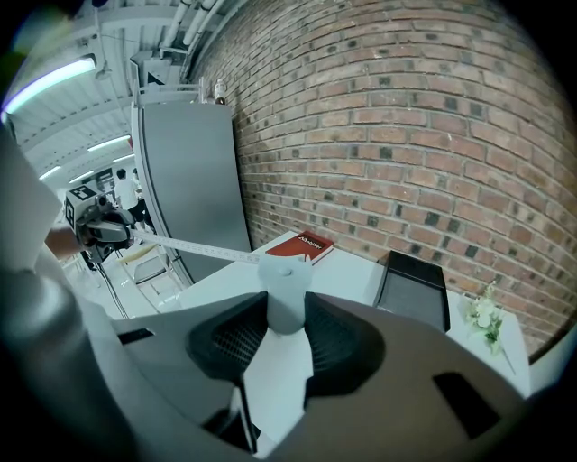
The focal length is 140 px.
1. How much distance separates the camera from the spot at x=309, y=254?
Approx. 51.2 cm
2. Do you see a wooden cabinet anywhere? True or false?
False
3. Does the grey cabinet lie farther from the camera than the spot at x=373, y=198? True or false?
True
